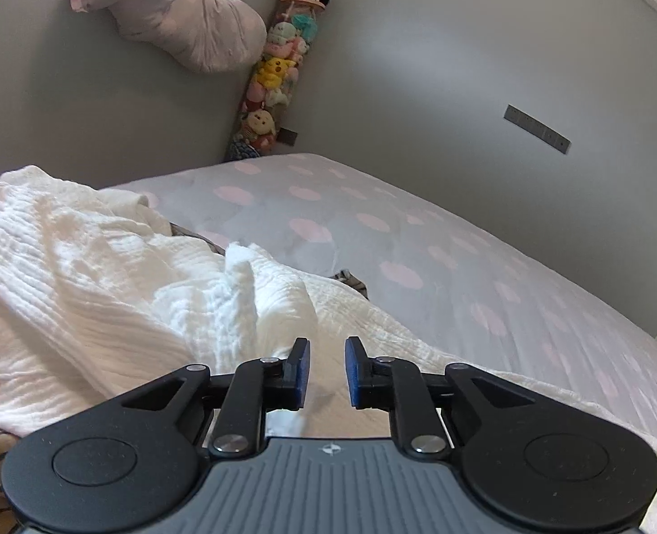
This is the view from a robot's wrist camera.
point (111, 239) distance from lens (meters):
0.19
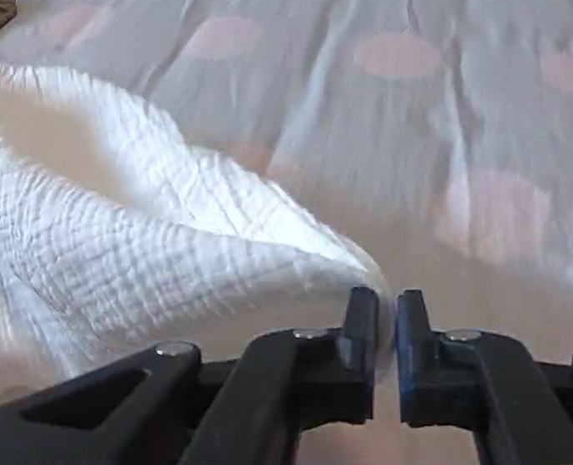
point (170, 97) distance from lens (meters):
0.43
